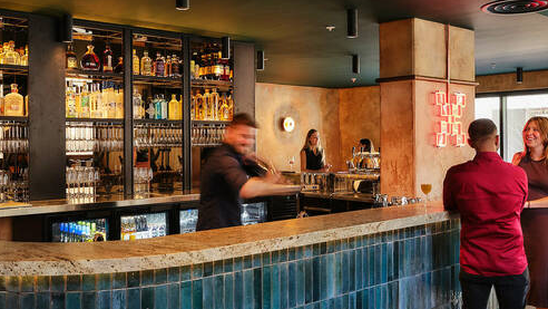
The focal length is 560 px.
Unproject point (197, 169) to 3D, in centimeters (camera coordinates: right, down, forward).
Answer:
(-111, 21, 813)

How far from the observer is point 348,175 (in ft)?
24.1

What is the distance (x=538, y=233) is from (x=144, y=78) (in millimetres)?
4045

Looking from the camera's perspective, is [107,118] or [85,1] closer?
[85,1]

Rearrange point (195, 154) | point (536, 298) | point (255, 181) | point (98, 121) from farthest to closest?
point (195, 154)
point (98, 121)
point (536, 298)
point (255, 181)

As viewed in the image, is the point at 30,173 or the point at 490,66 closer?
the point at 30,173

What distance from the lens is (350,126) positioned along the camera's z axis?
14.6m

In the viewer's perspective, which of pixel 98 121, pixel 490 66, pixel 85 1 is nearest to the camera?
pixel 85 1

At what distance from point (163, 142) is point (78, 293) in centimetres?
411

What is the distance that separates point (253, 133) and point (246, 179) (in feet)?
1.49

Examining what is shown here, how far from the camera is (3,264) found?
216 centimetres

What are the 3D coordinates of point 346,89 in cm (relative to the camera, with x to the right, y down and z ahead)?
(186, -167, 1472)

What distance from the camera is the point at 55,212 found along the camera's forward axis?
478 cm

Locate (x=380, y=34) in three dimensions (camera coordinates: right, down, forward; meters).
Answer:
(1.14, -1.30, 6.17)

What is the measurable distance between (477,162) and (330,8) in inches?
102

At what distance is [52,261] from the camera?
7.16 ft

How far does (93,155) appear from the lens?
20.5 feet

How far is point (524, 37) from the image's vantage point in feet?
23.8

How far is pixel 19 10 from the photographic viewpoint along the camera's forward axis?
5.23 m

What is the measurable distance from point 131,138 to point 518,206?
3972 mm

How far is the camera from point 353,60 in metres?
8.94

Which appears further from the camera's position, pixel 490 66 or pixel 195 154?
pixel 490 66

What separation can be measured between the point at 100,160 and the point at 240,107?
182 centimetres
